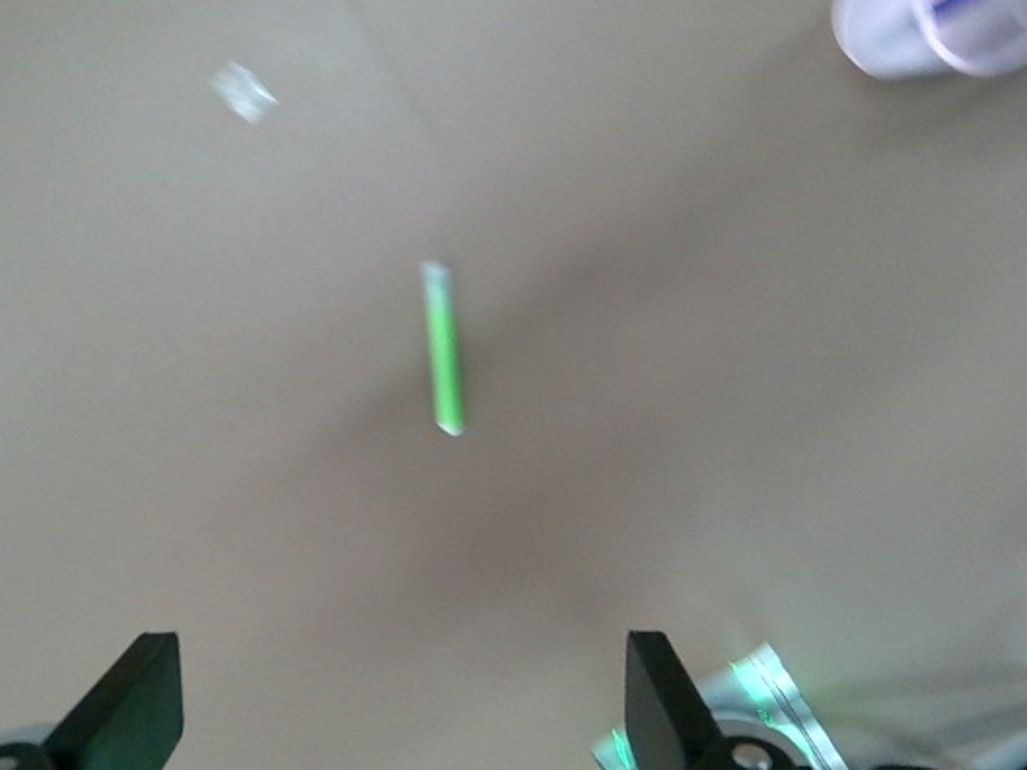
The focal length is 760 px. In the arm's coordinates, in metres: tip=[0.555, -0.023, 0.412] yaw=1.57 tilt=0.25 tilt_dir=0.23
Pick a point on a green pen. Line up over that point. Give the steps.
Green pen: pixel (436, 277)
Spot straight below the gripper: (404, 266)
Error right in the picture ≈ 0.023 m
Error up in the picture ≈ -0.008 m
Picture right, in the arm's axes = (cos(yaw), sin(yaw)) = (cos(1.57), sin(1.57)) = (0.001, 1.000)
Picture up, in the arm's axes = (-sin(yaw), cos(yaw)) = (-1.000, 0.001)
Move = error right × picture right + error up × picture up = 0.023 × (0.001, 1.000) + (-0.008) × (-1.000, 0.001) = (0.008, 0.023) m
Target = tip + move = (0.555, -0.023) + (0.008, 0.023) = (0.563, 0.000) m
Length of the move = √(0.008² + 0.023²) = 0.024 m
Lined up before moving (within 0.02 m)? 0.024 ≥ 0.02, so no
